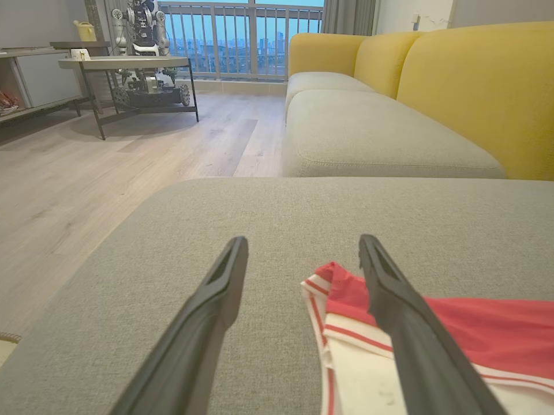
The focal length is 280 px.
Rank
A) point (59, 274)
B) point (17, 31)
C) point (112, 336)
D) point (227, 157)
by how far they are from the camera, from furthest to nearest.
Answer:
point (17, 31), point (227, 157), point (59, 274), point (112, 336)

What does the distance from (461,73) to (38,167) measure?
6.630 ft

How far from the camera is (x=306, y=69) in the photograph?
2601 mm

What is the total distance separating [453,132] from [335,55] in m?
1.98

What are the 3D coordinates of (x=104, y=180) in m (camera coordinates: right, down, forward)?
(-0.824, -0.132, 1.397)

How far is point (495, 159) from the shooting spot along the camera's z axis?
0.71 meters

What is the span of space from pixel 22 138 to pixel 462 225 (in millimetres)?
2600

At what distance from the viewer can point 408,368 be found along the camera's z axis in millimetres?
64

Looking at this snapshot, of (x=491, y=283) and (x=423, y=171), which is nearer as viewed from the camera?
(x=491, y=283)

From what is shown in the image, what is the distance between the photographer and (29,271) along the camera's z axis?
89.5cm

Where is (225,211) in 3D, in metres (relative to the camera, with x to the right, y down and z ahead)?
(-0.069, 0.005, 0.393)

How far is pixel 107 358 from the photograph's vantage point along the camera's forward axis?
0.22 m

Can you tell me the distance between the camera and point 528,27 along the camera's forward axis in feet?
2.22

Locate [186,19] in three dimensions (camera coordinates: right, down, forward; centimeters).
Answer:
(-111.3, -231.8, 343.9)

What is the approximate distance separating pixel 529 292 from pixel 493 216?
0.446 ft

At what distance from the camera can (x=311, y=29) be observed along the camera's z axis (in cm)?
335.3

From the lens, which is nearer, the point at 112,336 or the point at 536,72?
the point at 112,336

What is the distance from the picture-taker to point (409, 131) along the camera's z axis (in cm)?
79.4

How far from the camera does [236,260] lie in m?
0.10

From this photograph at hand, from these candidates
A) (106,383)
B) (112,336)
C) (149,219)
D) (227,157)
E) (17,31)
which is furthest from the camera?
(17,31)

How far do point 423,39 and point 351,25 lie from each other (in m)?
2.31

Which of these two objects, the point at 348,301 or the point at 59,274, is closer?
the point at 348,301

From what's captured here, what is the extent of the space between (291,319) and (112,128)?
2354mm
